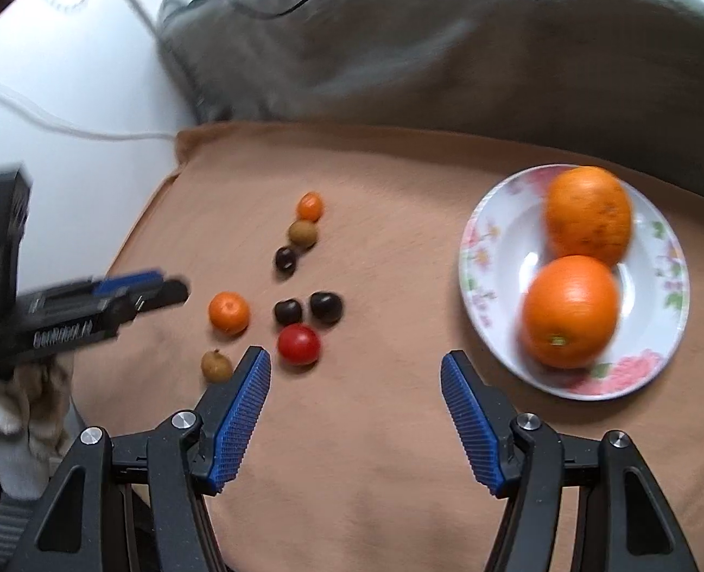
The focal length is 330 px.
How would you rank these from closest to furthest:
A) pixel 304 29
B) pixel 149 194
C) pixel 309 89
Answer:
pixel 304 29
pixel 309 89
pixel 149 194

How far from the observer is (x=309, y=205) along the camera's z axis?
298 millimetres

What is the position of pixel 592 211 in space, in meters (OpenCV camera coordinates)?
(0.151, -0.044, 0.167)

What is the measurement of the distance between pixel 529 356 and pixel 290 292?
19.6cm

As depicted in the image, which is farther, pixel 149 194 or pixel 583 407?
pixel 149 194

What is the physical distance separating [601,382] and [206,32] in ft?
1.607

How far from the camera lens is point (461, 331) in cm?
22.7

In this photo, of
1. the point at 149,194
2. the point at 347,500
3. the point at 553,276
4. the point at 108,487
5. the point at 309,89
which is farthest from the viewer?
the point at 149,194

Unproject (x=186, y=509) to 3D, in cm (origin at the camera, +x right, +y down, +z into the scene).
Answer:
(-3.2, 4.4, 4.9)

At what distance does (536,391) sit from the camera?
19.2 cm

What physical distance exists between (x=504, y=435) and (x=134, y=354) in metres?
0.375

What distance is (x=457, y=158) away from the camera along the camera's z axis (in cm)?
28.5

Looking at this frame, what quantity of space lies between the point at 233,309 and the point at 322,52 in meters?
0.241

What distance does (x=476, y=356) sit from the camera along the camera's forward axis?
21.7 centimetres

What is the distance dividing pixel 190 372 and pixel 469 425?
0.275m

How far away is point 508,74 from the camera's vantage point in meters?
0.190

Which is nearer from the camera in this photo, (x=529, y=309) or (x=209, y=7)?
(x=529, y=309)

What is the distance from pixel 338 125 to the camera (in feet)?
1.068

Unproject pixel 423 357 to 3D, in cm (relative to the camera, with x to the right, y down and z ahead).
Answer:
(5.0, 5.0, 22.9)

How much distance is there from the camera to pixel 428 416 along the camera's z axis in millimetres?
211

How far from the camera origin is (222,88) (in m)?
0.363

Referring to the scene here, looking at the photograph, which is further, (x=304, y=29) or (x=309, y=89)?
(x=309, y=89)
